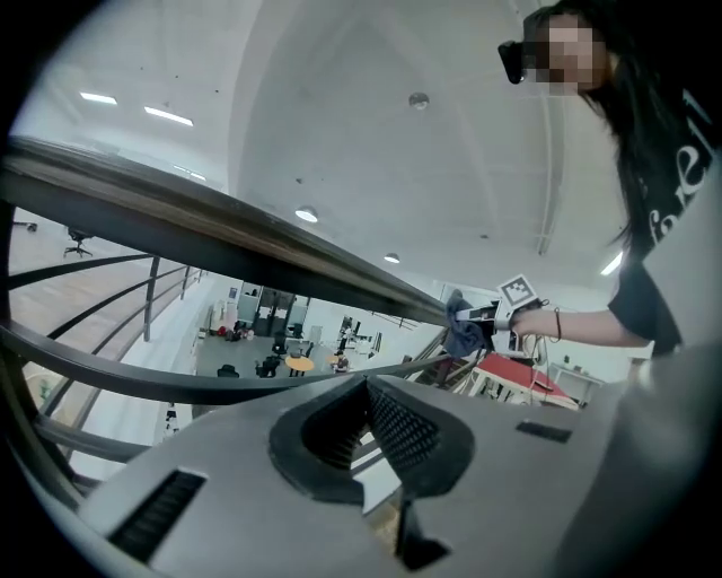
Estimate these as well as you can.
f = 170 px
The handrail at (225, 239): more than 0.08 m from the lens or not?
yes
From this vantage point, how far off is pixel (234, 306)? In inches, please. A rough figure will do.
256 in
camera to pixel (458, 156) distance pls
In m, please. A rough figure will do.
2.28 m
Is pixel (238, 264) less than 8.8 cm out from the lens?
no
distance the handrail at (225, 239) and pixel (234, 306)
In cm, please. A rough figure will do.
854 cm
